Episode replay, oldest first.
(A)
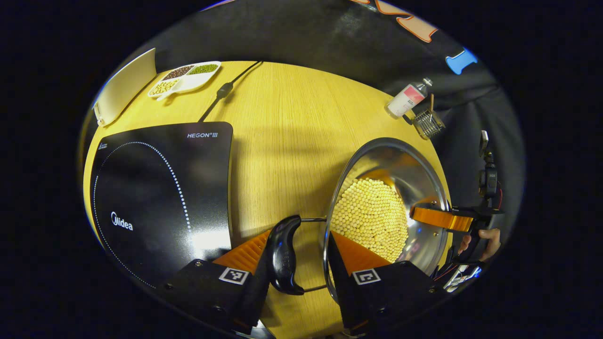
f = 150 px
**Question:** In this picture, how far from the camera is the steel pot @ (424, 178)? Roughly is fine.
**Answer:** 182 mm.

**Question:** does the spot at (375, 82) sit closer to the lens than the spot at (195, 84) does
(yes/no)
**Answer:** No.

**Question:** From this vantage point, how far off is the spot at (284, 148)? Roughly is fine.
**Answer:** 208 mm.

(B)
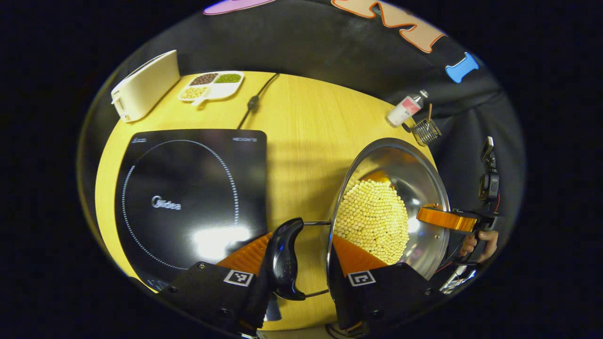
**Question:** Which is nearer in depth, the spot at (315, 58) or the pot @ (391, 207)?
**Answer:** The pot @ (391, 207).

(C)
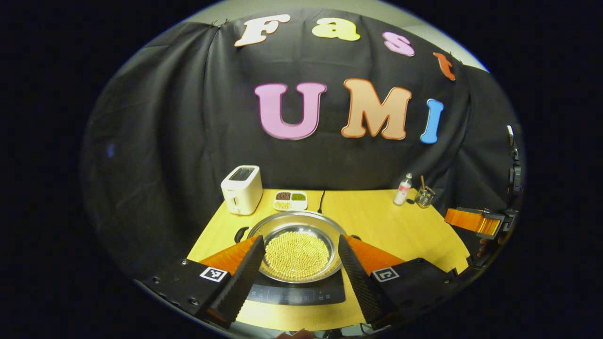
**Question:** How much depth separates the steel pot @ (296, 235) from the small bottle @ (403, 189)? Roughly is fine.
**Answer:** 169 mm.

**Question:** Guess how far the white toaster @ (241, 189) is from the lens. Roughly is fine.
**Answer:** 536 mm.

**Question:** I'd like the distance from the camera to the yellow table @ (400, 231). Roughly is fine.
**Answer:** 503 mm.

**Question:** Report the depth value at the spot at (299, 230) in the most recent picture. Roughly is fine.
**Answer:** 457 mm.

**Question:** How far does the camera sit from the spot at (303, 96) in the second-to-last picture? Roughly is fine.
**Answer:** 350 mm.

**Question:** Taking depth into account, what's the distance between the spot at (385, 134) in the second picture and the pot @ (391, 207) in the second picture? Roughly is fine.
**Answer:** 292 mm.

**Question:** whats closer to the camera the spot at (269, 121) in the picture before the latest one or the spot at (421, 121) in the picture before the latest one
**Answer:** The spot at (269, 121) in the picture before the latest one.

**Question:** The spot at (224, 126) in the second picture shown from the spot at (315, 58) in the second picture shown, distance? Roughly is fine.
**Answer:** 334 mm.

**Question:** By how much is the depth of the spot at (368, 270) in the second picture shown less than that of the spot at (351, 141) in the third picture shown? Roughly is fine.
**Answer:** 590 mm.

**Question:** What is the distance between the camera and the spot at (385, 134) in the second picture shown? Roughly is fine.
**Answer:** 394 mm.

